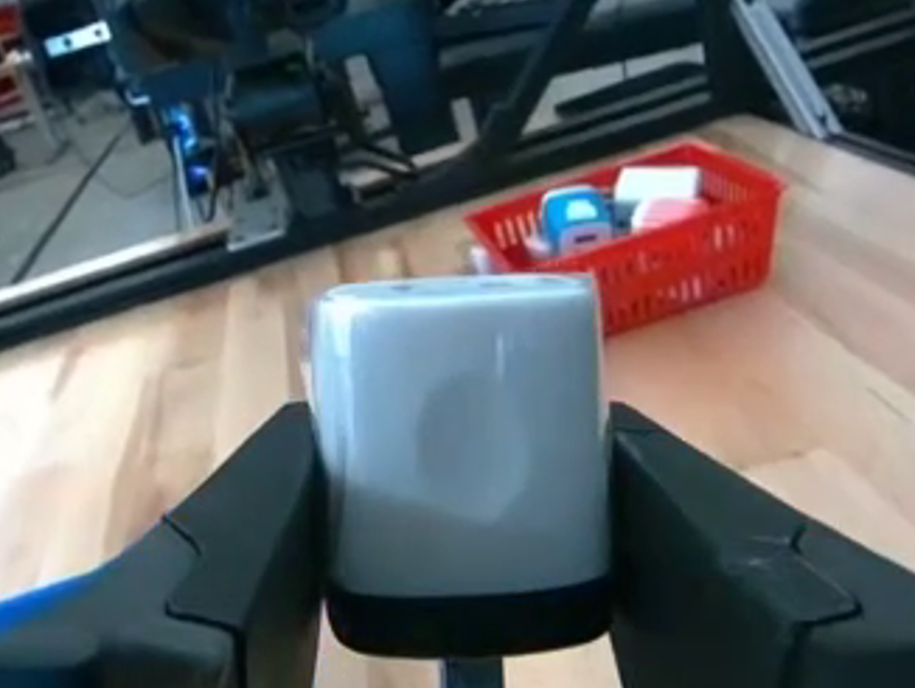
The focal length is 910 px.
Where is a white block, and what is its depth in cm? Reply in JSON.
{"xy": [458, 461], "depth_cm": 8.9}
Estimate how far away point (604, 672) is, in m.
0.297
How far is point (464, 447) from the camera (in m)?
0.089
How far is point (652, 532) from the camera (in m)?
0.082
